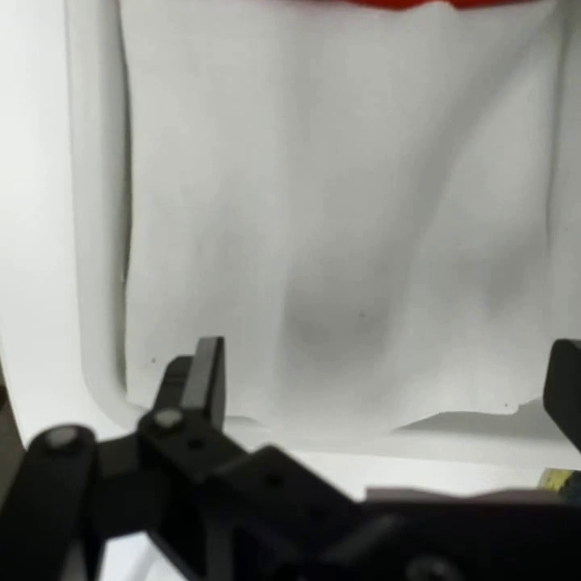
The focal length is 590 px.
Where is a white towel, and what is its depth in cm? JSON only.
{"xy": [340, 122], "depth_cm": 18.3}
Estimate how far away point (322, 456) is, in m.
0.263
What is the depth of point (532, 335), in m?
0.207
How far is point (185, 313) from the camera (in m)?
0.211
